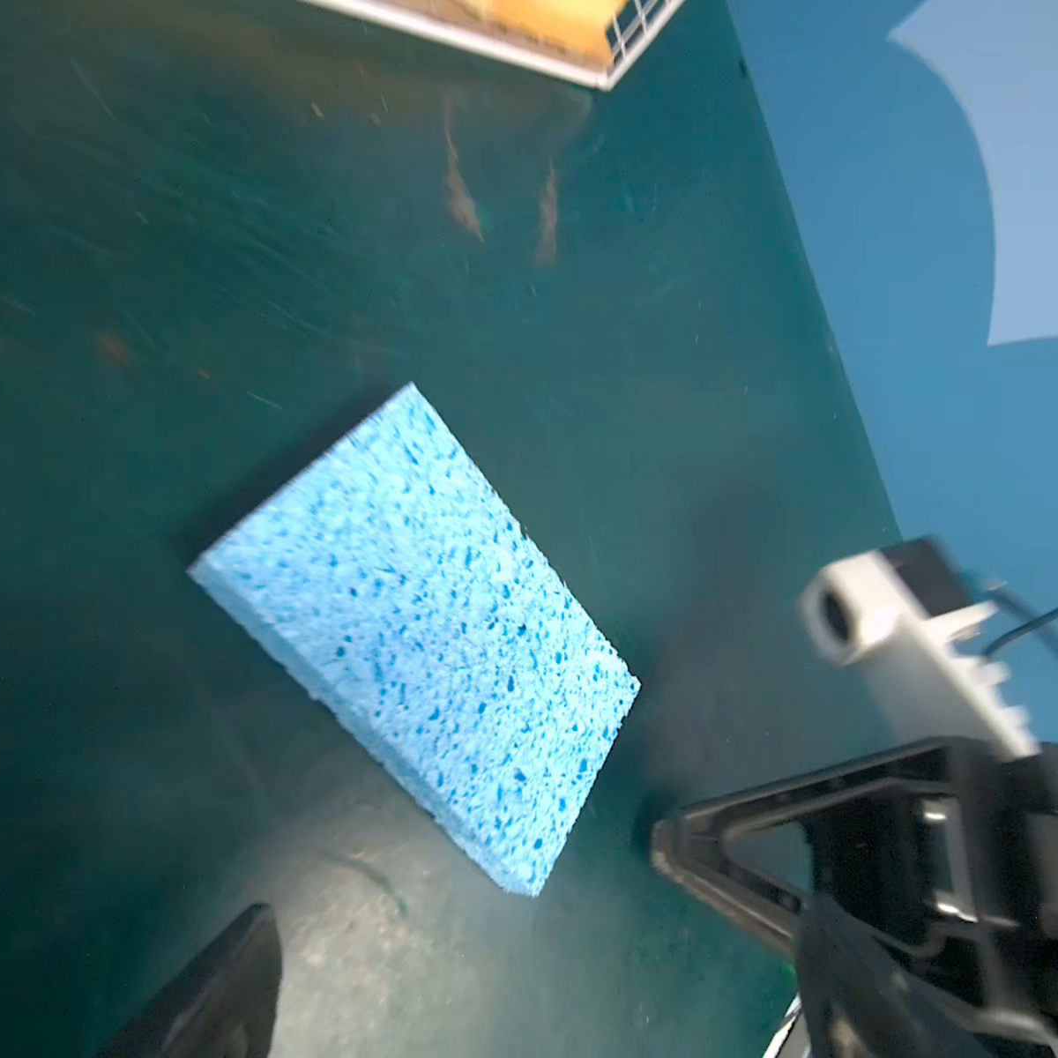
The span of the blue sponge located at (383, 575) from edge to edge is 76 mm.
The blue sponge located at (383, 575) is at a depth of 156 mm.
